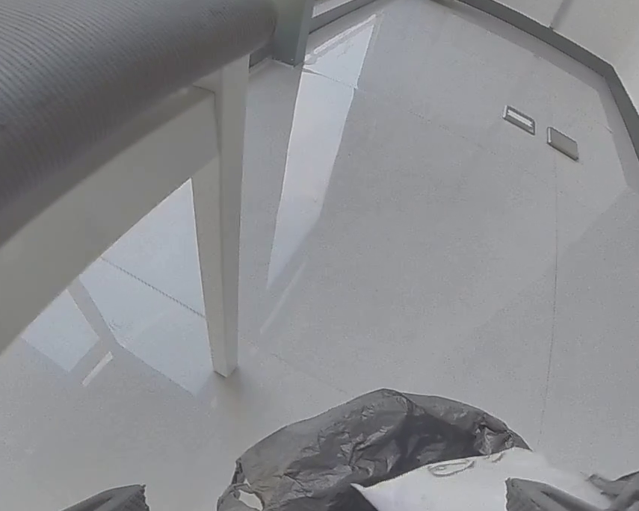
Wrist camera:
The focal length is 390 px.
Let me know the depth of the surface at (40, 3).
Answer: 107 mm.
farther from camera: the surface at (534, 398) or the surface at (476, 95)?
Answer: The surface at (476, 95).
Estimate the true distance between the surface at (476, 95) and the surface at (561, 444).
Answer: 1122 mm.
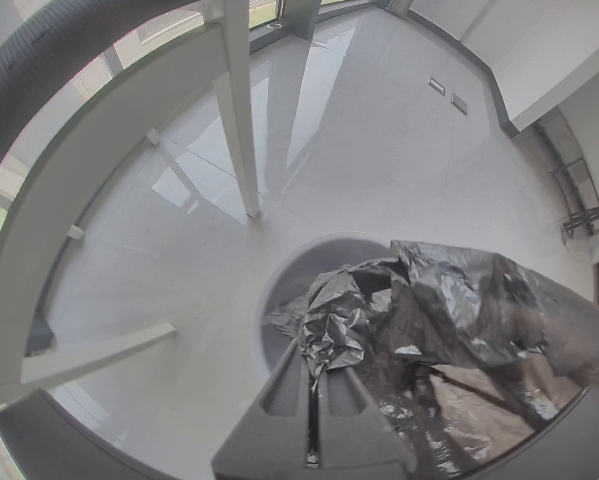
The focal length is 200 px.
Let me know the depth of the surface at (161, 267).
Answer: 409 mm.
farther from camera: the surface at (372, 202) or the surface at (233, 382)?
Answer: The surface at (372, 202).
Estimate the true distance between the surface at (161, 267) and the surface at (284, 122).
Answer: 521 mm.
